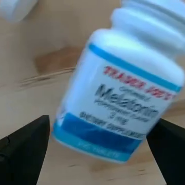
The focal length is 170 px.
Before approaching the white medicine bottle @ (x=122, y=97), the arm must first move 0 in to the right and 1 in up.
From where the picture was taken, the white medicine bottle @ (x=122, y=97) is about 3 in away.
